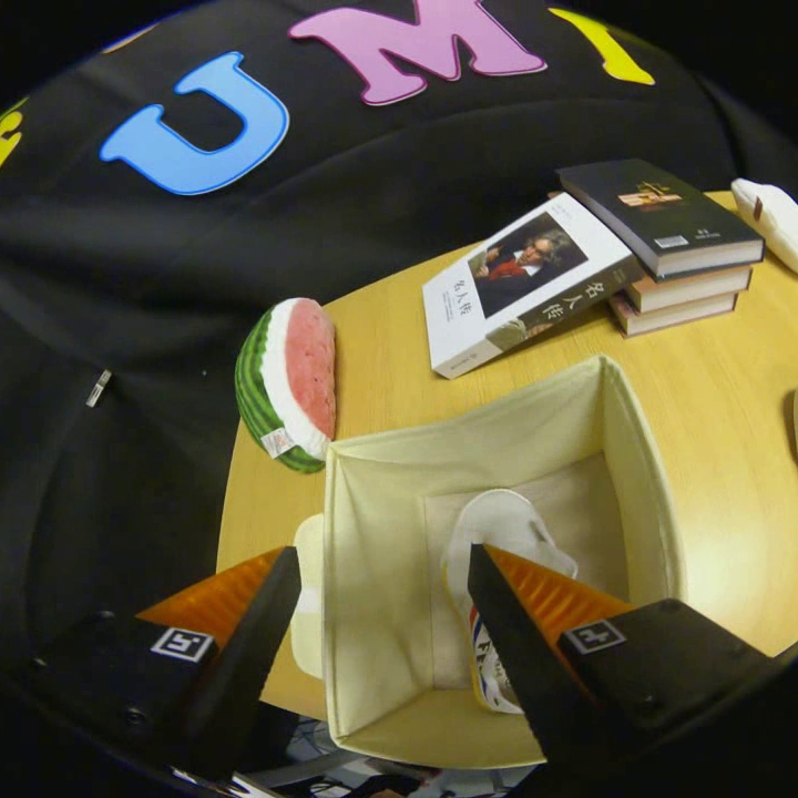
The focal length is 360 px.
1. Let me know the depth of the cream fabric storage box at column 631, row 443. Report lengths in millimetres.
176 mm
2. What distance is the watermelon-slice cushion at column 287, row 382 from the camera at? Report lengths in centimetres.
46.1 cm
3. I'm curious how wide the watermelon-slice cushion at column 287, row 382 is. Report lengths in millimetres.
144 mm
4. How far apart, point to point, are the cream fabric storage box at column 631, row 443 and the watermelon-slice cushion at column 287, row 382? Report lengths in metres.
0.398 m
